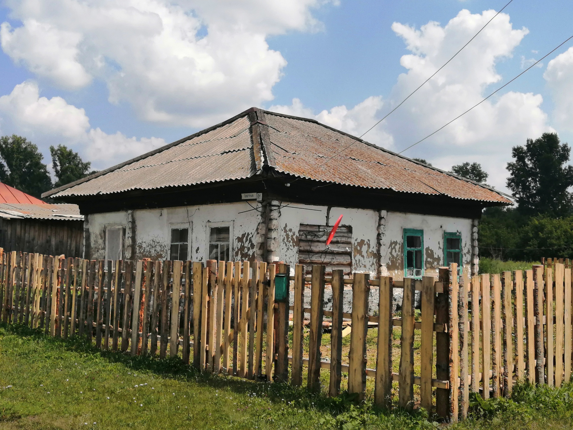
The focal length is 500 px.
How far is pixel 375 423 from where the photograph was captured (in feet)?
13.7

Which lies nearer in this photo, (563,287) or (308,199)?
(563,287)

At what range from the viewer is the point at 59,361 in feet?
21.0

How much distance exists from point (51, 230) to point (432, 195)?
556 inches

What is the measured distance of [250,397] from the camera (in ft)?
16.3

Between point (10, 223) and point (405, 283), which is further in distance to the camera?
point (10, 223)

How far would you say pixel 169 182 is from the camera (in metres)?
11.6

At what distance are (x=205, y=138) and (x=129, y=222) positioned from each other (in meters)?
3.94

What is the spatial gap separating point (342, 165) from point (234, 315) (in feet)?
24.1

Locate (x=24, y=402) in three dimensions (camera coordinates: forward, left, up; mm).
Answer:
(4797, 2531, -1807)

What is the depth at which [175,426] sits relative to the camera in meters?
4.27

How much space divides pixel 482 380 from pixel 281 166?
6.39 meters

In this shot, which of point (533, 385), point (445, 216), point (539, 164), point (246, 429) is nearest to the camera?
point (246, 429)

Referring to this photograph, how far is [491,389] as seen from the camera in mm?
4723

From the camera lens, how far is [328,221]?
11.1 metres

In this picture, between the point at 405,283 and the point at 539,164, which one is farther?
the point at 539,164

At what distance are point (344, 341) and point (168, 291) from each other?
3536 millimetres

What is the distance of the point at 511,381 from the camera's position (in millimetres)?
4883

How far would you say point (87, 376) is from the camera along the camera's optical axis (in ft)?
18.8

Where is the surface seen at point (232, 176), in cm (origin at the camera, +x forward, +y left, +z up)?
(1018, 111, 78)

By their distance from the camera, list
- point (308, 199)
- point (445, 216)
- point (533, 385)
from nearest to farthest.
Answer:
point (533, 385) < point (308, 199) < point (445, 216)

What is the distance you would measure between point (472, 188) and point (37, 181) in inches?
1799

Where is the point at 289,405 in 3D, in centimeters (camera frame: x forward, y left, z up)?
(469, -2, -180)
